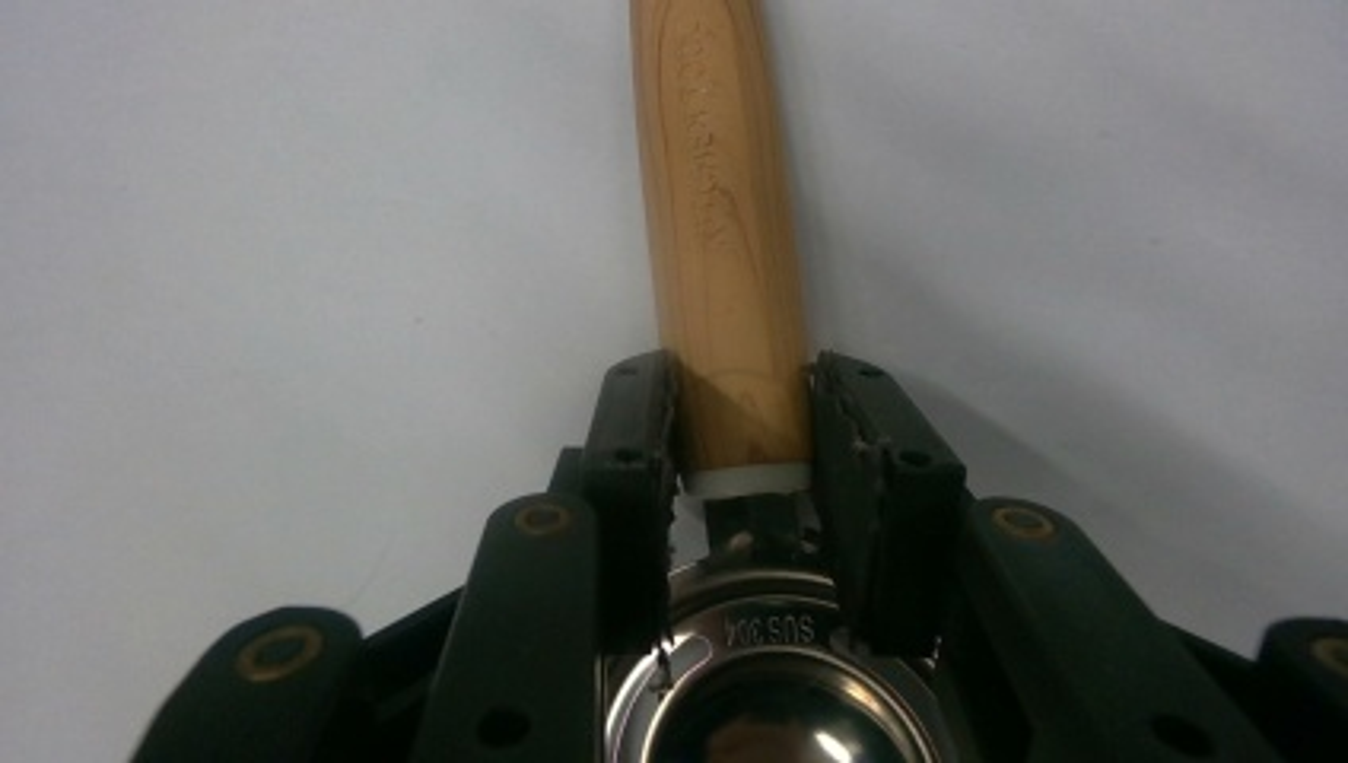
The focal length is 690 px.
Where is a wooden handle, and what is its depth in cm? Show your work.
Position in the image: (716, 205)
Endpoints: (651, 239), (790, 223)
Span in the image = sqrt((790 - 651)^2 + (239 - 223)^2) = 140 px
Real span ≈ 2.0 cm
Depth = focal length * real span / span in the image = 690 * 2.0 / 140 = 9.9 cm
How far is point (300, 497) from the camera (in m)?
0.130
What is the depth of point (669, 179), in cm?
9.8
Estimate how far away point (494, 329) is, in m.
0.129
